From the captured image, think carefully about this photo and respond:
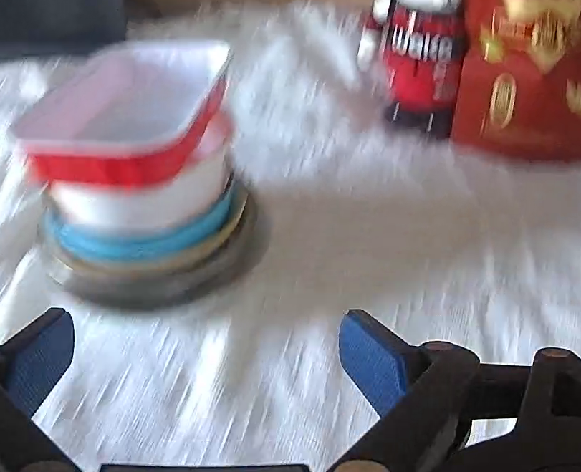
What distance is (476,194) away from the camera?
20.71 inches

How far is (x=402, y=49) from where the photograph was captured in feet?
1.75

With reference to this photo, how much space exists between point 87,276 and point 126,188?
0.09 meters

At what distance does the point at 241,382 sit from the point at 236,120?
1.112 feet

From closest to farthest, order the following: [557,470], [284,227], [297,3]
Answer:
1. [557,470]
2. [284,227]
3. [297,3]

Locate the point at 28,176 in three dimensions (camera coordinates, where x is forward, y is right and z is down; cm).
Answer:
(48.6, -26.1, -5.7)

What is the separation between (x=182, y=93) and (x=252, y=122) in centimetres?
20.7

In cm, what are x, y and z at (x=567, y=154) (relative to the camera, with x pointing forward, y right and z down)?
(54.9, 32.2, -8.4)

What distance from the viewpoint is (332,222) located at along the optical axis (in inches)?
19.37

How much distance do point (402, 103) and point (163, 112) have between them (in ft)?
0.99

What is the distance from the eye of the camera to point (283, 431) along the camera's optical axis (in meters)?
0.34

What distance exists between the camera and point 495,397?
0.295ft

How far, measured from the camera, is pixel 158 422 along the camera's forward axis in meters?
0.34

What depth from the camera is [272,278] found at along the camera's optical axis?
0.44m

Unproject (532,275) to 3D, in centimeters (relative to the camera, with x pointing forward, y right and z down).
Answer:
(44.0, 21.7, 3.8)

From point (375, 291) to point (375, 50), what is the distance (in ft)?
0.96

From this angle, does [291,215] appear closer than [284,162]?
Yes

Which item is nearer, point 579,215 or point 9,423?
point 9,423

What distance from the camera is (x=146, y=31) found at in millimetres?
610

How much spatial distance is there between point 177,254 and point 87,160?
9.2cm

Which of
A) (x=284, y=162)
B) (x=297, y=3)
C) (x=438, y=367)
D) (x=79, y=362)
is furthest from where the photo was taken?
(x=297, y=3)

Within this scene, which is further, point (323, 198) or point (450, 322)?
point (323, 198)

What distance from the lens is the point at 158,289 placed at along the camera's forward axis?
35.1cm
